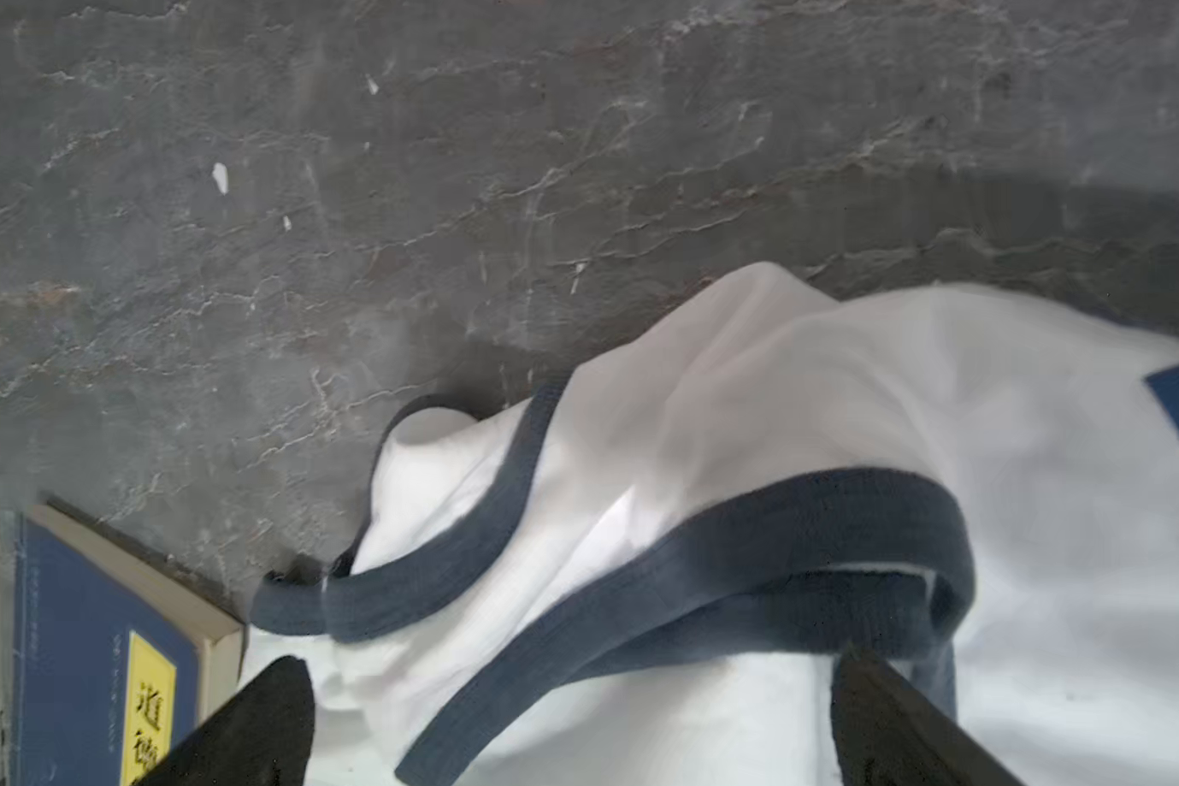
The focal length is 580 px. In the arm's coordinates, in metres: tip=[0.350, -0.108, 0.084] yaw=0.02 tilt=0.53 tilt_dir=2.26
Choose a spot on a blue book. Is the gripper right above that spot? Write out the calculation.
Blue book: at (80, 663)
Spot straight below the gripper: (633, 587)
Offset right in the image ~ -0.251 m
Offset up in the image ~ -0.075 m
Image right, in the arm's axes = (cos(yaw), sin(yaw)) = (cos(0.02), sin(0.02)) = (1.000, 0.020)
Image up, in the arm's axes = (-sin(yaw), cos(yaw)) = (-0.020, 1.000)
Move = offset right * image right + offset up * image up = -0.251 * (1.000, 0.020) + (-0.075) * (-0.020, 1.000) = (-0.249, -0.080) m
New position = tip + move = (0.350, -0.108) + (-0.249, -0.080) = (0.101, -0.188) m
Distance to move = sqrt((-0.249)**2 + (-0.080)**2) = 0.262 m
Lined up (within 0.02 m)? 0.262 >= 0.02, so no
